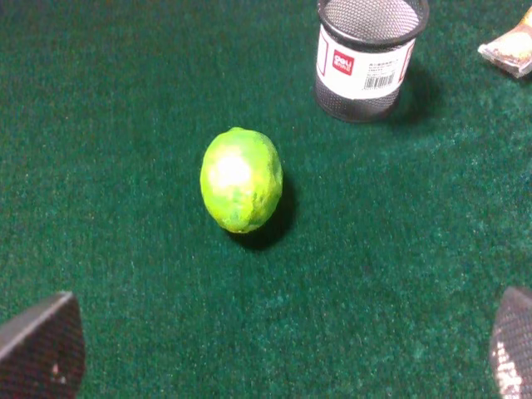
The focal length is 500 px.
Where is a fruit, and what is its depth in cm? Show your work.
Position in the image: (241, 179)
Edge pixels: (241, 128), (241, 233)
Apparent span = 233 − 128 = 105 px
Real span ≈ 7.8 cm
Depth = focal length × real span / apparent span = 500 × 7.8 / 105 = 37.1 cm
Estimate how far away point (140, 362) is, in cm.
35.1
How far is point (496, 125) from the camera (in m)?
0.465
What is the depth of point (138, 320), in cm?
36.6
